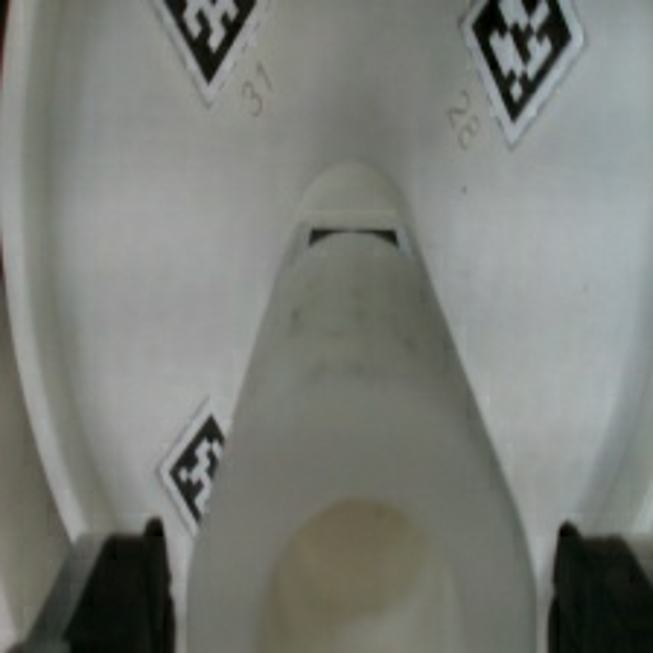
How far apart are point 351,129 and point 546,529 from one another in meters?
0.10

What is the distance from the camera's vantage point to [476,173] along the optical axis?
0.14 metres

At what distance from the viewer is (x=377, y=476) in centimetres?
5.4

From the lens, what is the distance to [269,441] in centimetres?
5.4

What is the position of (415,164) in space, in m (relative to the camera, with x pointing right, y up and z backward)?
(0.025, 0.026, -0.138)

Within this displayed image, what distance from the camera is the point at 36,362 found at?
143 millimetres

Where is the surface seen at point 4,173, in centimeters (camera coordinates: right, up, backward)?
(-9.5, 2.4, -13.3)

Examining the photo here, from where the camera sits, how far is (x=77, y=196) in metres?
0.14

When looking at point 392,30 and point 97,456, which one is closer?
point 392,30

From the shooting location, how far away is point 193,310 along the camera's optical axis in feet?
0.49

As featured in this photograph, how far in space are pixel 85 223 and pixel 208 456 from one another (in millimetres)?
57

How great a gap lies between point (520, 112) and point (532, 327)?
0.04 metres

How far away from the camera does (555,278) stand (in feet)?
0.47

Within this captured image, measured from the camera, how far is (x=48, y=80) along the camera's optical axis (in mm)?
135

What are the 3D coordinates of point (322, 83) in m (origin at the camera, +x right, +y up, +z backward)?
(-0.003, 0.039, -0.135)

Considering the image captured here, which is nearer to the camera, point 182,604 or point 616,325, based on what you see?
point 616,325

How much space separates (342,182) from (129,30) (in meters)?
0.07

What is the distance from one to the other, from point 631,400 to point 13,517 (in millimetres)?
200

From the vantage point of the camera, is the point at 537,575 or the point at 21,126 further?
the point at 537,575

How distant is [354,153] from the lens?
5.44 inches
